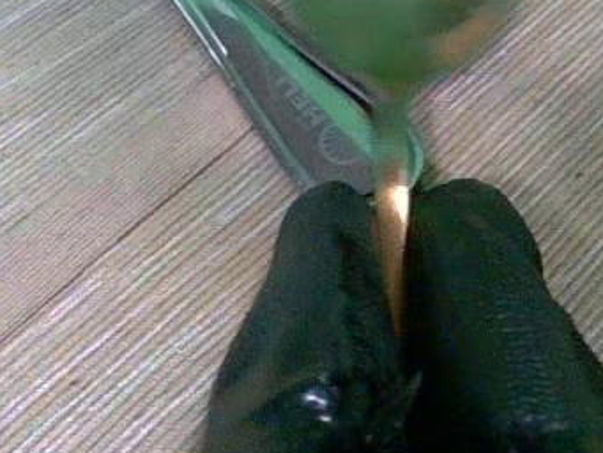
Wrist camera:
Prompt: Report the point-to-point distance between the point at (x=366, y=43) and the point at (x=580, y=386). [centimeters]
Response: 7.1 centimetres.

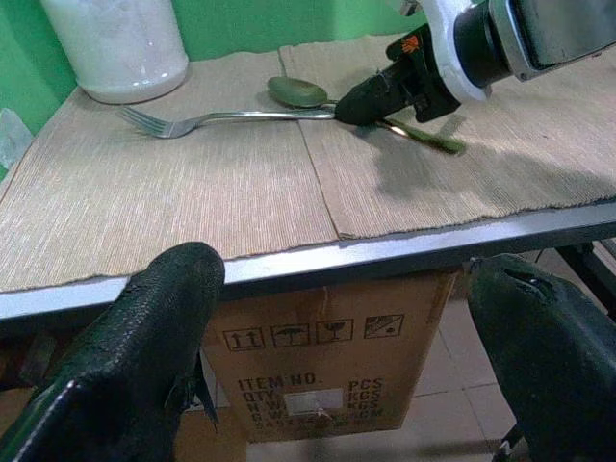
Prompt: Report the point-to-point distance between the point at (x=41, y=269) and the cardboard box at (x=318, y=356). [centimeters]
Response: 39.3 centimetres.

